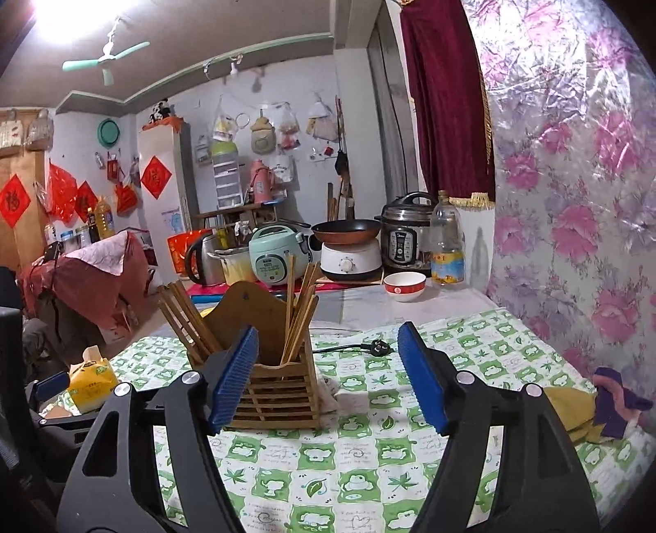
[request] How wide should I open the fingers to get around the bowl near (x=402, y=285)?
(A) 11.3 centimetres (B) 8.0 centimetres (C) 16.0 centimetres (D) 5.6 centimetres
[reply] A
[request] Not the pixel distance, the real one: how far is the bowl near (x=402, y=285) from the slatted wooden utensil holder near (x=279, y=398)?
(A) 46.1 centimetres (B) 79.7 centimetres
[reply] A
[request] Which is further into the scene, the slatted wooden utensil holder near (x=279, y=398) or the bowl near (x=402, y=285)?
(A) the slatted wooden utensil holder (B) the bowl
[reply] B
